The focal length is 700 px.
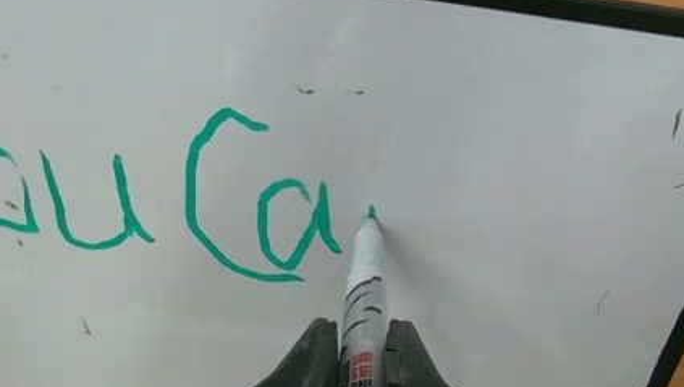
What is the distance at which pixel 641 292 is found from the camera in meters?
0.189

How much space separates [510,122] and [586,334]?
73 mm

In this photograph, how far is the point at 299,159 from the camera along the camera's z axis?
189 mm

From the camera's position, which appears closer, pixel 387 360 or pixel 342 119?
pixel 387 360

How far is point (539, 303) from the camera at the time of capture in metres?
0.198

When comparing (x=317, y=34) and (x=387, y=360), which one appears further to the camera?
(x=317, y=34)

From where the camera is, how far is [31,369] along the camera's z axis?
0.252 metres

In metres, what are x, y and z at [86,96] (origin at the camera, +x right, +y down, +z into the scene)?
(-0.067, -0.025, 0.191)

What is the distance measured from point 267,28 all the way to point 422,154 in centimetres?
4.9

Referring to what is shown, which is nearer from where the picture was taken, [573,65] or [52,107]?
[573,65]

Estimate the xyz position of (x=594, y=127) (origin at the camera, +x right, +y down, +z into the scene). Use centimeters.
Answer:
(6.2, -1.6, 16.8)

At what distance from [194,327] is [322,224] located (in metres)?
0.063

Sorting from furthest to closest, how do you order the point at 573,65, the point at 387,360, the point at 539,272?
1. the point at 539,272
2. the point at 573,65
3. the point at 387,360

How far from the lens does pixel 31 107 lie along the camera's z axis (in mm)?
196

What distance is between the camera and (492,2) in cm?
16.0

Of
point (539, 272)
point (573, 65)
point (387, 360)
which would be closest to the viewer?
point (387, 360)

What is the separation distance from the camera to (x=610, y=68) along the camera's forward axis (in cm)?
16.1

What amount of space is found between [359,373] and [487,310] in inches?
3.71

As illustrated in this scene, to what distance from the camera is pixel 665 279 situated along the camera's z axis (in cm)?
18.6

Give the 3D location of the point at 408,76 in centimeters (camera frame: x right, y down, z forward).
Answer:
(1.7, -2.8, 17.1)

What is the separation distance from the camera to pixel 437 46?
166 mm

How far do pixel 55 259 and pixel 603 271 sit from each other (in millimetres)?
166

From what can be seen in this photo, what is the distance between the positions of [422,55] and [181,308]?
0.114 metres
